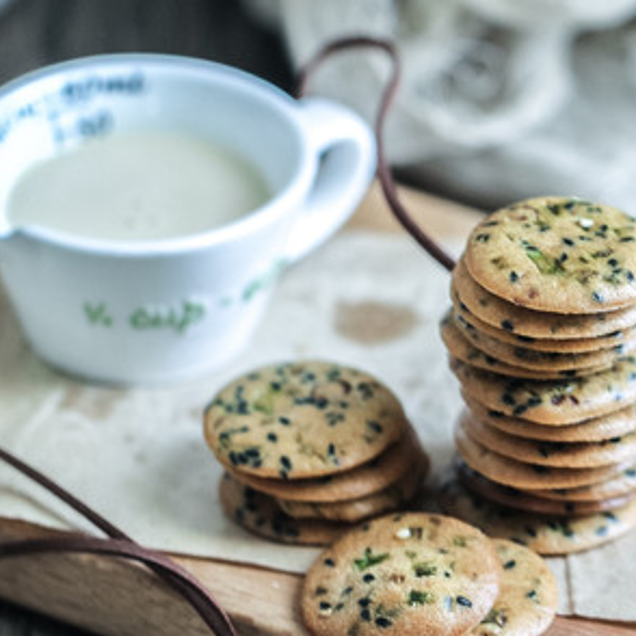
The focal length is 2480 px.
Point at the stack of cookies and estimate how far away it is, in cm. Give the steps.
Location: (559, 375)
Opposite edges: (550, 552), (563, 202)
Span in the image = sqrt((563 - 550)^2 + (552 - 202)^2) = 350 px
True span: about 8.6 cm
Depth = focal length * true span / span in the image = 2480 * 8.6 / 350 = 60.9 cm
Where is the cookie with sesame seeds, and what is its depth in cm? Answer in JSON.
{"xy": [565, 390], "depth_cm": 61.0}
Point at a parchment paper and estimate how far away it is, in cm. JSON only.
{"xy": [407, 353], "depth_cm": 70.6}
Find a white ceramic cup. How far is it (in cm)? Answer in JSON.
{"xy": [156, 275], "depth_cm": 66.3}
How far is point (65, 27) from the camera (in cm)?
92.7
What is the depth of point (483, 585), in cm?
60.7
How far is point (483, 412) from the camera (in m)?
0.623
